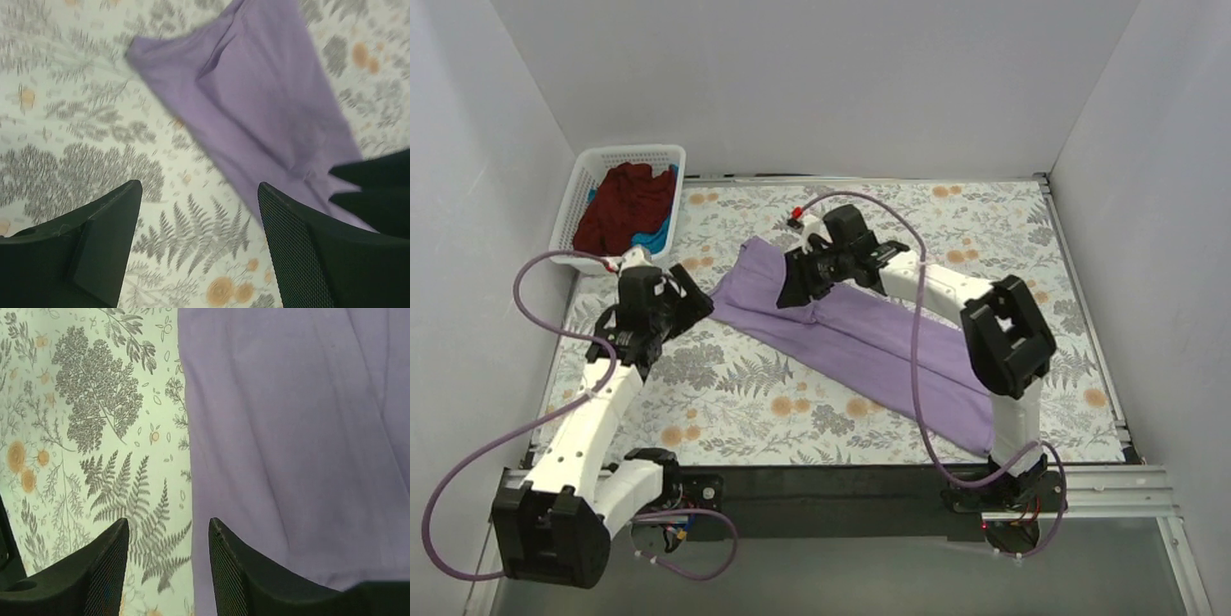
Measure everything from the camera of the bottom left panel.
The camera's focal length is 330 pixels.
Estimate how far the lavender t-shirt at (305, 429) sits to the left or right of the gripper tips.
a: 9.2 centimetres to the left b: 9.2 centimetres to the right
b: 9.2 centimetres to the right
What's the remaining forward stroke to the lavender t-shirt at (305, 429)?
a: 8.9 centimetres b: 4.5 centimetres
a: 8.9 centimetres
